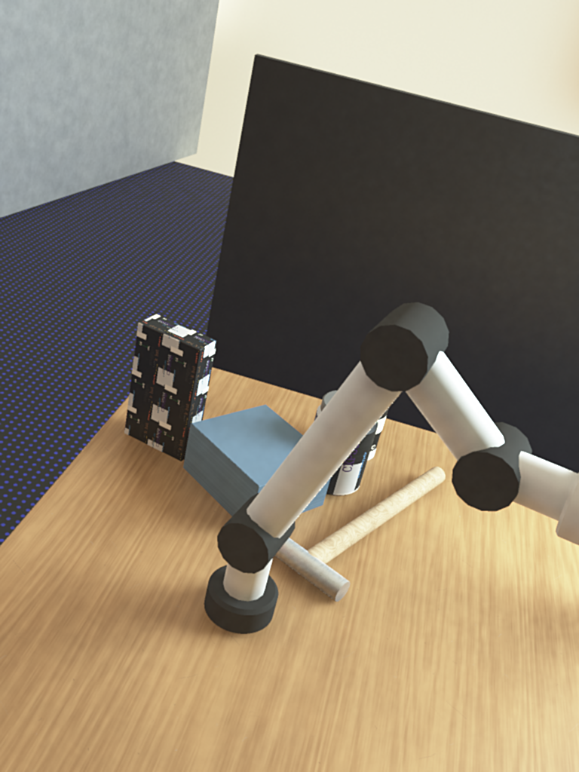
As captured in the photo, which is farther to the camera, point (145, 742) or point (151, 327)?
point (151, 327)

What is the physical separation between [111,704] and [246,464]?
0.333m

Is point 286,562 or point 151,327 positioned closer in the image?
point 286,562

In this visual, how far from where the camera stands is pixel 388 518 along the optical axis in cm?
106.1

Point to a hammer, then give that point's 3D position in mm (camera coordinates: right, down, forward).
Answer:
(350, 535), at (75, 182, 999)

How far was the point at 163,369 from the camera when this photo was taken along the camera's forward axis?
1.054 m

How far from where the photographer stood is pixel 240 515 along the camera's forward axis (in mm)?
814

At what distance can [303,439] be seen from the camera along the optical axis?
0.754 meters

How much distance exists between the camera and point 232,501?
1013 millimetres

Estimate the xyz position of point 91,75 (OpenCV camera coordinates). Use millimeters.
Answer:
(-1069, -1675, 4432)

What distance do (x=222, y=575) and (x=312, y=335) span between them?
0.802 m

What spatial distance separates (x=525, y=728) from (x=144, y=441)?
0.588m

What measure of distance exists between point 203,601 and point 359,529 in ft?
0.742

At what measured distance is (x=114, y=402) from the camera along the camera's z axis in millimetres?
2891

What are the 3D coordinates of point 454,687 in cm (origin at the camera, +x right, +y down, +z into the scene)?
(17.2, 31.4, 85.5)

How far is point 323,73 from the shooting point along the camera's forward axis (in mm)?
1390

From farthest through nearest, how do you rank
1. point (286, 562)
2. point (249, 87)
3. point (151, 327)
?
point (249, 87), point (151, 327), point (286, 562)

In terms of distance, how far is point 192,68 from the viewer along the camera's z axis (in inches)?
214.32
